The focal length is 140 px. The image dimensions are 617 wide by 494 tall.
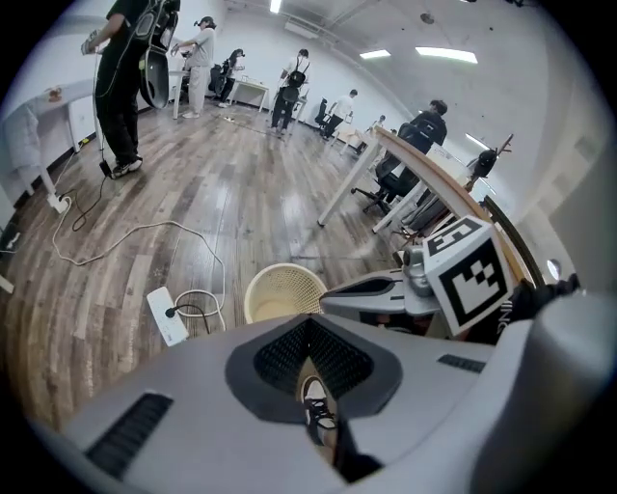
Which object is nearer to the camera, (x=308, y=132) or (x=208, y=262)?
(x=208, y=262)

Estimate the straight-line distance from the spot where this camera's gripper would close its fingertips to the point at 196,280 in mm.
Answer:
655

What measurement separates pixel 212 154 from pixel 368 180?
2.78 m

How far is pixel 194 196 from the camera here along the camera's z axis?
75.9cm

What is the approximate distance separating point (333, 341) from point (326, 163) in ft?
8.61

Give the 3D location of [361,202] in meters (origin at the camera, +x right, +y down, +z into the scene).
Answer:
(0.708, -0.575, 1.846)

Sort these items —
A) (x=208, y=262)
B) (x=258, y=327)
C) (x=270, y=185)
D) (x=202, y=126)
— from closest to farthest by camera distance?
(x=258, y=327), (x=208, y=262), (x=270, y=185), (x=202, y=126)

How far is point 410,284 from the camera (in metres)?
0.12

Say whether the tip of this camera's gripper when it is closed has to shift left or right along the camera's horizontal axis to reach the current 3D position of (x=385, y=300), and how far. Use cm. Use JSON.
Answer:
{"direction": "right", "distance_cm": 6.6}

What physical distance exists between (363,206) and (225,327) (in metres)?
1.85

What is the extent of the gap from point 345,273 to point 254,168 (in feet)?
3.99

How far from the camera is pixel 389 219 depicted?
1.38 m

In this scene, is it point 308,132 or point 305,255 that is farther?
point 308,132

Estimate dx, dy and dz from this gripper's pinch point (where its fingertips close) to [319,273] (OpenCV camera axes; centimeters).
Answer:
(5.8, 11.6, 73.4)

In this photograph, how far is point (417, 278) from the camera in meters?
0.11

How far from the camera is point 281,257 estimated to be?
0.80m

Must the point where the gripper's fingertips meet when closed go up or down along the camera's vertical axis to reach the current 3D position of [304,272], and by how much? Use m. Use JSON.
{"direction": "down", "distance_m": 0.044}

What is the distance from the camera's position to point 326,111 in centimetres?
394.6

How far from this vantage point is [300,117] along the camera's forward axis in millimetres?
4135

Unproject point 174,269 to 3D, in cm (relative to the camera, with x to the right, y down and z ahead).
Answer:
(-58.8, 11.0, 50.4)

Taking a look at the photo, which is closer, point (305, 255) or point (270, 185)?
point (305, 255)

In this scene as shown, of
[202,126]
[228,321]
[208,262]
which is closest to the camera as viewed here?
[228,321]

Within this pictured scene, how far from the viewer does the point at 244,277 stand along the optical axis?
64.1 cm

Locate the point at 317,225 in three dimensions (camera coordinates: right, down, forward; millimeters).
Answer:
(72, -152, 1113)

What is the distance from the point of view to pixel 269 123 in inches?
101.91

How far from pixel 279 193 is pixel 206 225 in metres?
0.63

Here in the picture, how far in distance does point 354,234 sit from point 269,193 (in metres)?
0.80
